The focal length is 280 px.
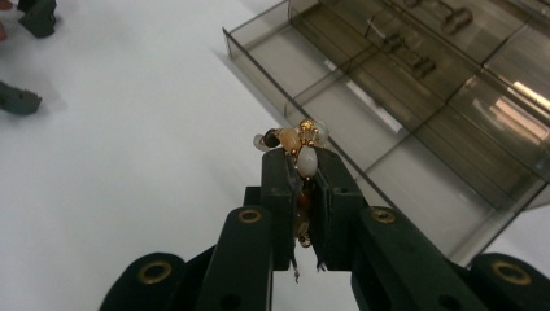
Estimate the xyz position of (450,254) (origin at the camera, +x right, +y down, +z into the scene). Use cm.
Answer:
(11.2, 6.4, 17.9)

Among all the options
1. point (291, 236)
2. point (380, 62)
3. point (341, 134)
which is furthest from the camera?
point (380, 62)

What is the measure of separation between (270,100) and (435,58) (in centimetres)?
11.5

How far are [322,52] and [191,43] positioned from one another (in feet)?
0.382

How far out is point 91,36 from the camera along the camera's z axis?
0.832ft

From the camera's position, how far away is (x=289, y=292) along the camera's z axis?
170 mm

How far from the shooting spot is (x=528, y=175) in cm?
16.6

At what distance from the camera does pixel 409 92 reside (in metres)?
0.216

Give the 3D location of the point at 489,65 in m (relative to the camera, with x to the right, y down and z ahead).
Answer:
(0.115, -0.048, 0.149)

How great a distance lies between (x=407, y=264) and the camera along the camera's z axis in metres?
0.054

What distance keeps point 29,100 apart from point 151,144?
0.318 ft

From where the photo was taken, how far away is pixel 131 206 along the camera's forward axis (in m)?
0.191

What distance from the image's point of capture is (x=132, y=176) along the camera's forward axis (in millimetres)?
200

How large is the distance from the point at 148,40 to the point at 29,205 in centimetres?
16.0

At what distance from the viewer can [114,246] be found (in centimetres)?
18.0

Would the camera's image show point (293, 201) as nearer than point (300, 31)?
Yes

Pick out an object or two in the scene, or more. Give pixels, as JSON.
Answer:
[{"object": "smoky transparent drawer box", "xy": [414, 96]}]

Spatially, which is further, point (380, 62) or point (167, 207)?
point (380, 62)
